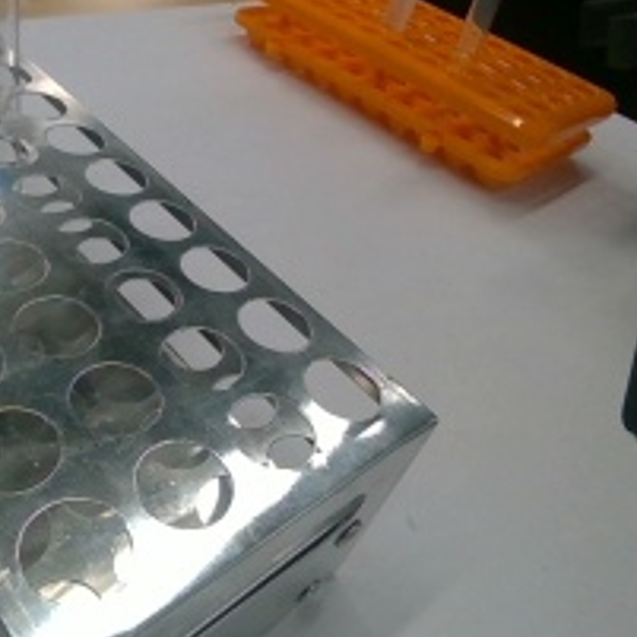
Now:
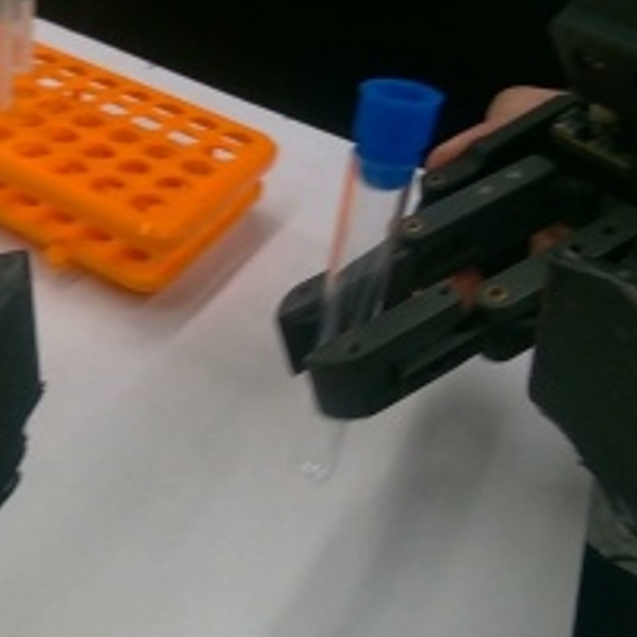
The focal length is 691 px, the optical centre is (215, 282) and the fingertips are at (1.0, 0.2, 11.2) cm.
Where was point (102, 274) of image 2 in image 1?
[466, 163]
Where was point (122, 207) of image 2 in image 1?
[499, 108]
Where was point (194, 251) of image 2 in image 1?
[539, 164]
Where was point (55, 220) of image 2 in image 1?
[436, 114]
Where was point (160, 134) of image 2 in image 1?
[518, 73]
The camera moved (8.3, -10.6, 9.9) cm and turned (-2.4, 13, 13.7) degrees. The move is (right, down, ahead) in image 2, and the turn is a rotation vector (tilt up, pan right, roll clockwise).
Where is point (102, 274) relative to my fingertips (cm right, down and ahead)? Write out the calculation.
In image 1: (466, 163)
Lens distortion: small
With the camera's turn undone = (466, 163) rotated by (2.4, -13, -13.7) degrees = (266, 104)
Disparity in y = 104 - 274 = -170 px
Pixels from centre = 104 - 282 = -178 px
Depth = (focal length * move down - pixels from centre * move ahead) / disparity = (691 * (-10.6) - (-178) * 9.9) / (-170) = (-7324.6 - (-1762.2)) / (-170) = -5562.4 / (-170) = 32.7 cm
Right of the camera = (x - centre x) * depth / focal length = (102 - 215) * 32.7 / 691 = -5.3 cm
Down from the camera = (y - centre y) * depth / focal length = (274 - 282) * 32.7 / 691 = -0.4 cm
Offset = (right, down, depth) - fingertips = (-5.3, -0.4, 32.7) - (1.0, 0.2, 11.2) = (-6.3, -0.6, 21.5) cm
Between the fingers? no
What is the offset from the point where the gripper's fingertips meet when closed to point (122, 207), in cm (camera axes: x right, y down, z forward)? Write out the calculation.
In image 1: (499, 108)
Lens distortion: small
With the camera's turn undone = (499, 108) rotated by (2.4, -13, -13.7) degrees = (283, 46)
Disparity in x = 283 - 122 = 161 px
Pixels from centre = 283 - 215 = 68 px
Depth = (focal length * move right - pixels from centre * move ahead) / disparity = (691 * 8.3 - 68 * 9.9) / 161 = (5735.3 - 673.2) / 161 = 5062.1 / 161 = 31.4 cm
Right of the camera = (x - centre x) * depth / focal length = (122 - 215) * 31.4 / 691 = -4.2 cm
Down from the camera = (y - centre y) * depth / focal length = (207 - 282) * 31.4 / 691 = -3.4 cm
Offset = (right, down, depth) - fingertips = (-4.2, -3.4, 31.4) - (1.0, 0.2, 11.2) = (-5.2, -3.6, 20.2) cm
Between the fingers? no
